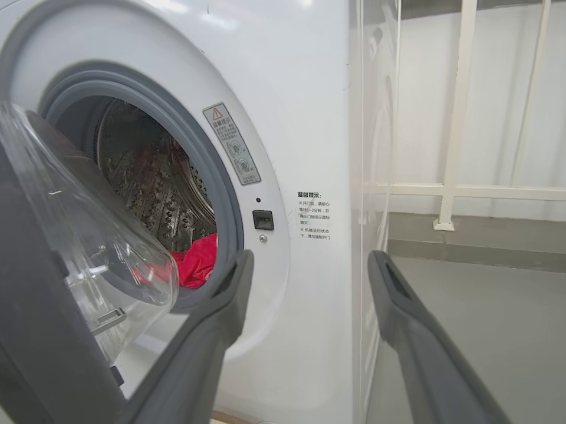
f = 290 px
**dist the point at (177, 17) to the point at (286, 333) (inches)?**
12.9 inches

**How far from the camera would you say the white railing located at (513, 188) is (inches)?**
39.1 inches

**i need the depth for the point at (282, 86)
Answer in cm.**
23.7 centimetres

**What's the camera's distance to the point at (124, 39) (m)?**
0.298 metres

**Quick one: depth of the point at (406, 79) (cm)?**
109.7 centimetres

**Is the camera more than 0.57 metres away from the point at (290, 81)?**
No

